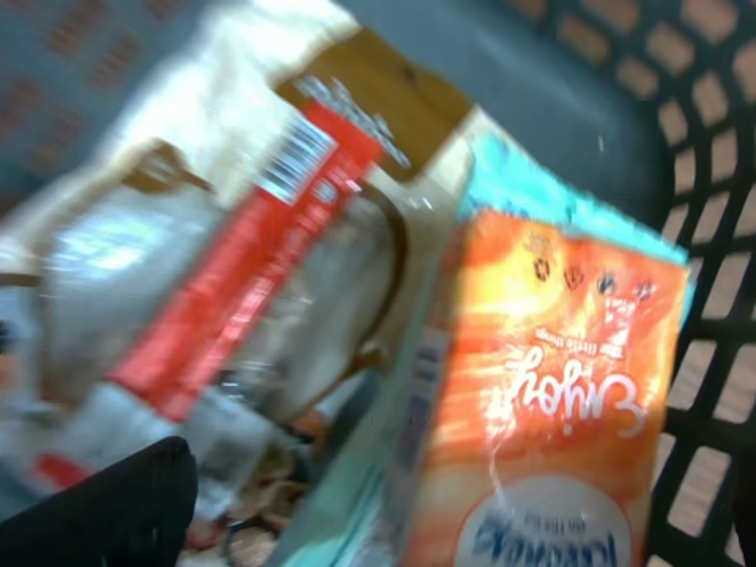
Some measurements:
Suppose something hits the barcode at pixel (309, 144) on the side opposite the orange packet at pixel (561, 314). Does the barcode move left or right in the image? Right.
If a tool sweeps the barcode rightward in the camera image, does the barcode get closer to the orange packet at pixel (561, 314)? Yes.
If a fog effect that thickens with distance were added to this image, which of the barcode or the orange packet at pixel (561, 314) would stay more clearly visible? The orange packet.
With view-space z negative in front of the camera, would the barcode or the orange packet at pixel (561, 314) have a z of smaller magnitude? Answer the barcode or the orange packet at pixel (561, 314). The orange packet.
